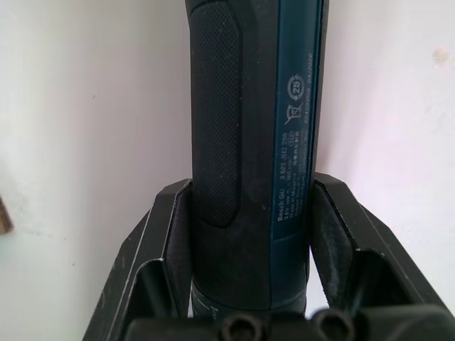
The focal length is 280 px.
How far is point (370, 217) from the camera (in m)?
0.066
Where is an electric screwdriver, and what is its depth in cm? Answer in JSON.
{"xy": [254, 47], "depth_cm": 6.4}
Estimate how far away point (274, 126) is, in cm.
6.7
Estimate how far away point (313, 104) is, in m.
0.070
